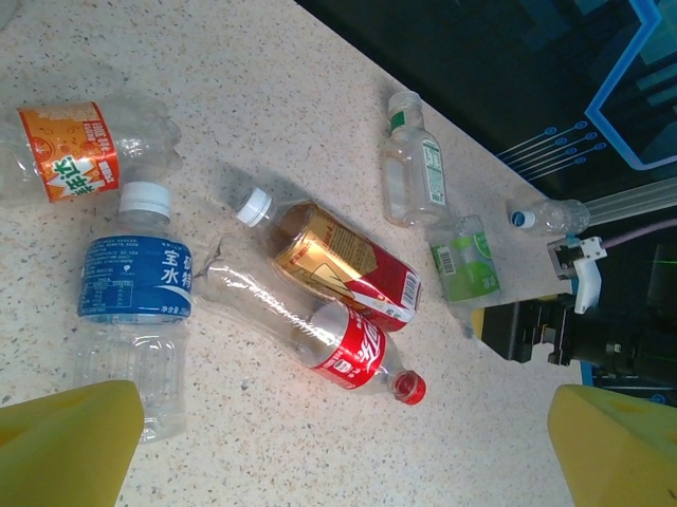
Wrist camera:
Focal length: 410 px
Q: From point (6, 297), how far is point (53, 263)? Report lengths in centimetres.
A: 3.1
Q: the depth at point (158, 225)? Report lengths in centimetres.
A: 26.6
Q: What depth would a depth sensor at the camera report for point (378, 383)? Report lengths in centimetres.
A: 38.0
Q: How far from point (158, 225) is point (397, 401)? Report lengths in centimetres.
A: 29.5
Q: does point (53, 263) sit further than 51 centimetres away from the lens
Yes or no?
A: No
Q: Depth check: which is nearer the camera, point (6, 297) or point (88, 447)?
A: point (88, 447)
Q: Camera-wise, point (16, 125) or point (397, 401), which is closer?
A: point (16, 125)
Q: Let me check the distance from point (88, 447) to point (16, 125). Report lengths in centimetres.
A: 22.6
